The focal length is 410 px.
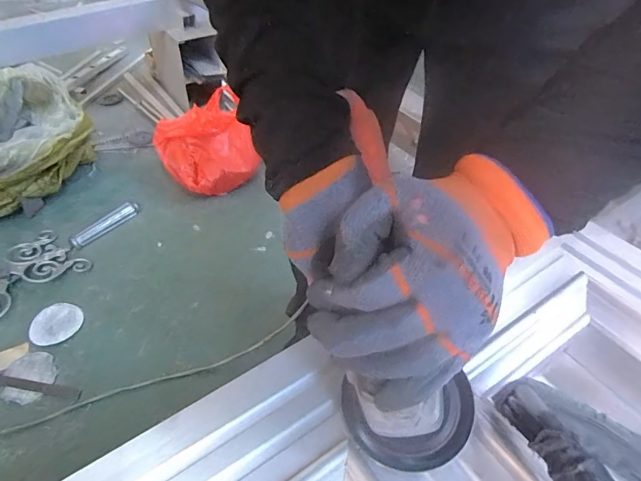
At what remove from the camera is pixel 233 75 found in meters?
0.322

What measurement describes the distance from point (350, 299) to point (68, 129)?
1.270 metres

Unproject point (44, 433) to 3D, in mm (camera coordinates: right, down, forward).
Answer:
(-544, 380, 768)

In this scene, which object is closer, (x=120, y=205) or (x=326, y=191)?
(x=326, y=191)

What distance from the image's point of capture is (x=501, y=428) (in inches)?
13.17

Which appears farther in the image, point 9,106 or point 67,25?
point 67,25

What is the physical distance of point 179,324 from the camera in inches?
37.89

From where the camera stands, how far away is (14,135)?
112.2 centimetres

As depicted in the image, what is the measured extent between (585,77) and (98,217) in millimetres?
1286

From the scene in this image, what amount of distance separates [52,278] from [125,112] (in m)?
0.917

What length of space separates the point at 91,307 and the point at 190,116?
63.8 cm

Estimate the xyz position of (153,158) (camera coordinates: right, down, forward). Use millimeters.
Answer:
(-623, -304, 1484)

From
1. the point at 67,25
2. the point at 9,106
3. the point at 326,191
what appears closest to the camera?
the point at 326,191

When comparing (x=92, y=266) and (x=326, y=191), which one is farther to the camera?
(x=92, y=266)

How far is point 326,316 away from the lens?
259mm

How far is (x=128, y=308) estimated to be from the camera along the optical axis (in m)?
0.981

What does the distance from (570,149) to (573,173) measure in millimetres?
16

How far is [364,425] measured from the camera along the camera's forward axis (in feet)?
1.048

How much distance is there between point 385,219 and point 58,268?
111.1cm

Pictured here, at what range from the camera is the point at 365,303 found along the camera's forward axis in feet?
0.787

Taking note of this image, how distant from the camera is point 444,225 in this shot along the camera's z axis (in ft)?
0.754

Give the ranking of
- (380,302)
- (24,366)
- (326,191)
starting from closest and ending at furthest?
(380,302) → (326,191) → (24,366)

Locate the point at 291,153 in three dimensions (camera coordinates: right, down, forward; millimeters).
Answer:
(-27, -77, 360)
